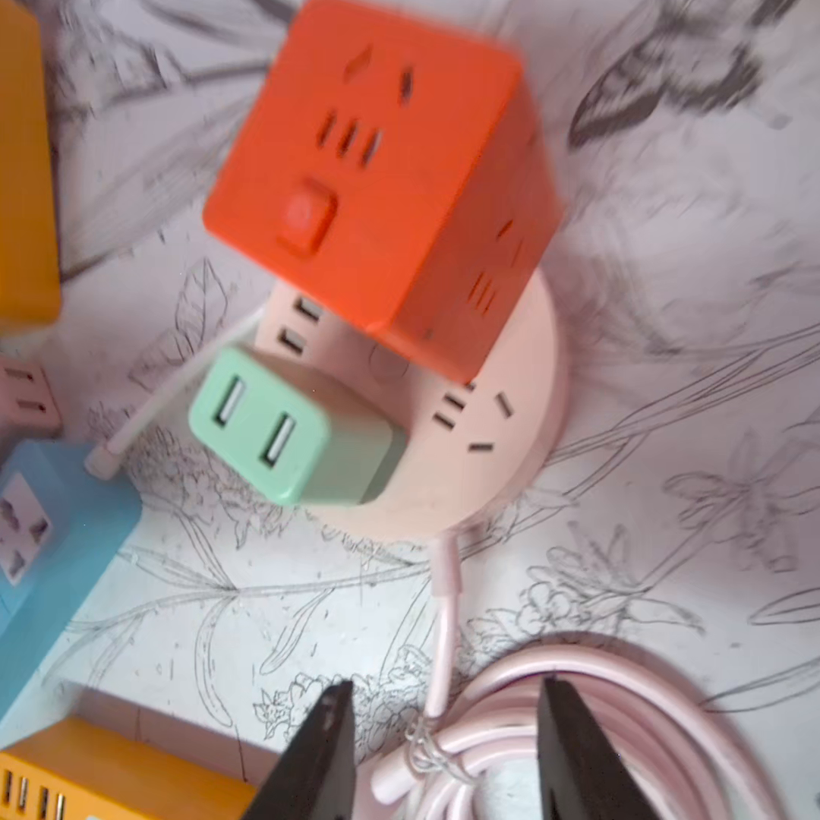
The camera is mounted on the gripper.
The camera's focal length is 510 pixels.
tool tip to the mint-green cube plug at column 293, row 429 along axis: 50 millimeters
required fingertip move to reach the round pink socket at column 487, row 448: 11 millimeters to the right; 14 millimeters up; 71 millimeters forward
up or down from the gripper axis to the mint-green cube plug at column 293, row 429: up
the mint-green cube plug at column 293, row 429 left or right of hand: left
